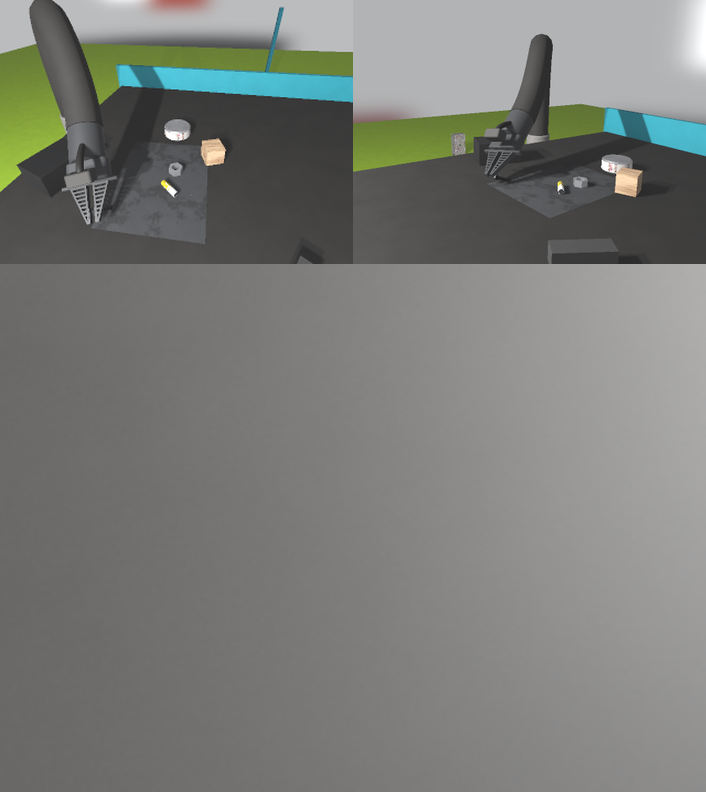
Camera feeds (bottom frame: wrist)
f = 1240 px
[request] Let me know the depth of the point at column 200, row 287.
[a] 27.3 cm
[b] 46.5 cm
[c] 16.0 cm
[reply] [c] 16.0 cm
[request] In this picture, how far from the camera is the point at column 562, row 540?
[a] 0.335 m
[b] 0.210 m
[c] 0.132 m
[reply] [c] 0.132 m
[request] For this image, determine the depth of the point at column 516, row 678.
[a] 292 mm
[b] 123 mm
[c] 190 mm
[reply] [b] 123 mm
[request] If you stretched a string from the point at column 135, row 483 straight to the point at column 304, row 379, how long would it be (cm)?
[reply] 2.4 cm
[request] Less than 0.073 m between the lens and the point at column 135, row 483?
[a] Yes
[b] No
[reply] [b] No
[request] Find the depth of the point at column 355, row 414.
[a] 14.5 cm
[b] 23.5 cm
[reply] [a] 14.5 cm
